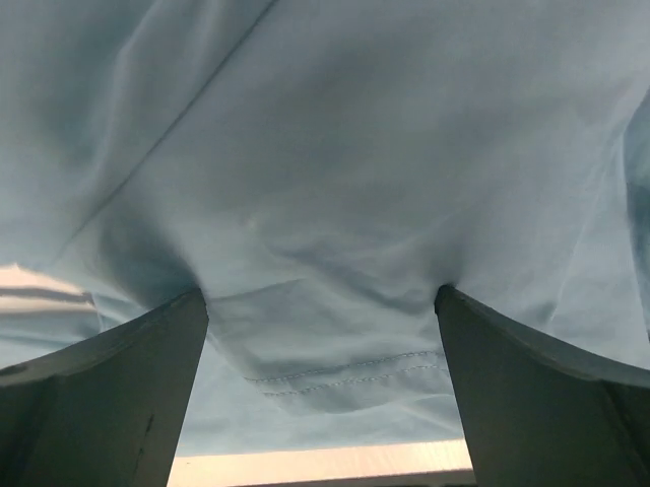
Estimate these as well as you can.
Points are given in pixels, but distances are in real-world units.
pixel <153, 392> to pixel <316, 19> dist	10.1 cm
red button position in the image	not in this picture
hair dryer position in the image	not found
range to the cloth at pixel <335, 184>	11.7 cm
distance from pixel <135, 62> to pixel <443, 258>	10.7 cm
